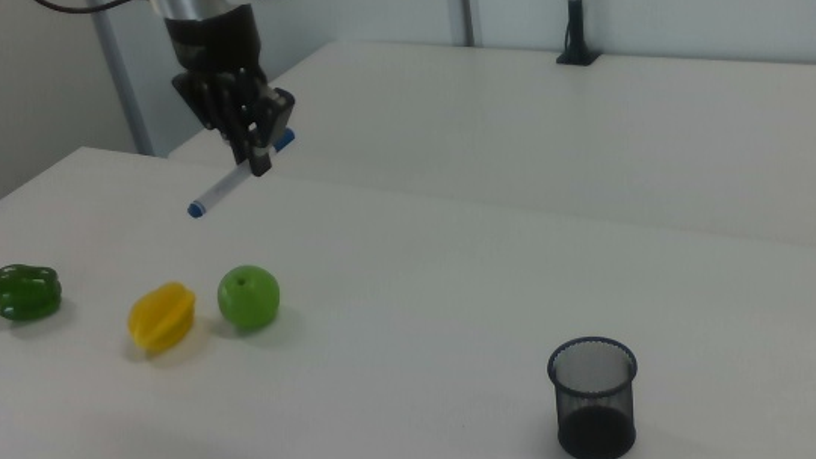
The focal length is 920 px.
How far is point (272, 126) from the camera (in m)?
0.83
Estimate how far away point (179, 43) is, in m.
0.79
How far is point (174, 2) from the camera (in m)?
0.75
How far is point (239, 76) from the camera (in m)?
0.81
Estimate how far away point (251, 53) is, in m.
0.81
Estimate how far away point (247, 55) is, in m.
0.80
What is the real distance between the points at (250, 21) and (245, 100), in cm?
7.2
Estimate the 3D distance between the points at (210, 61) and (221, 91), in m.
0.04
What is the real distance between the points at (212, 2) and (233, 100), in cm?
10.4
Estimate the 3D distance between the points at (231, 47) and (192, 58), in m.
0.04
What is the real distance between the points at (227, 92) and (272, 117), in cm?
4.6
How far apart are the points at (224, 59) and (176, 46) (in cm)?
4.4
